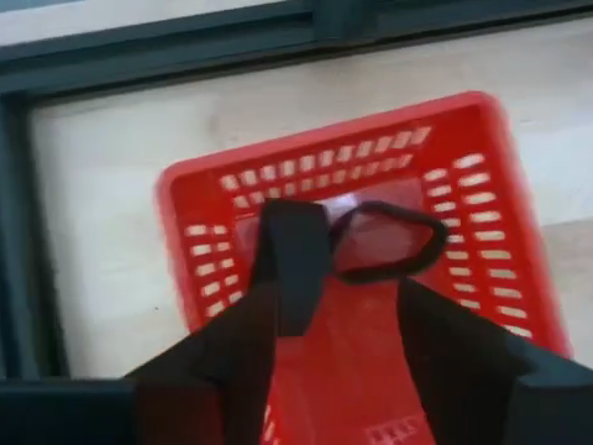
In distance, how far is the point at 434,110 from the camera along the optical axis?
0.126 meters

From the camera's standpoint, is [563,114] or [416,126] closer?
[416,126]

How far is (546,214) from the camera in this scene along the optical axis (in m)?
0.183

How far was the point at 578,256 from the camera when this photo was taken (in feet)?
0.598

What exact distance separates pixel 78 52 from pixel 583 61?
0.754ft

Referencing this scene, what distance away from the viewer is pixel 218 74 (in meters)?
0.185

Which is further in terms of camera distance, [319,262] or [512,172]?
[319,262]

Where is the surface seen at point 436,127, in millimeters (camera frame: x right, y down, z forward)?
(49, -33, 138)

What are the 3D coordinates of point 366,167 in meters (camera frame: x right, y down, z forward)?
(0.029, -0.022, 0.163)

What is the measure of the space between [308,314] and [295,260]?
0.074 ft

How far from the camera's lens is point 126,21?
0.178m

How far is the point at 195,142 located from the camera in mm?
184

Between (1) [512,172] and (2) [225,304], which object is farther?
(2) [225,304]

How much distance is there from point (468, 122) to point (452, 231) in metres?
0.050

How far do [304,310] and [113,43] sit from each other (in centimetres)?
13.4

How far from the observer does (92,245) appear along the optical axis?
0.181m

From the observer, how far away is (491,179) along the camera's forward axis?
13.4cm

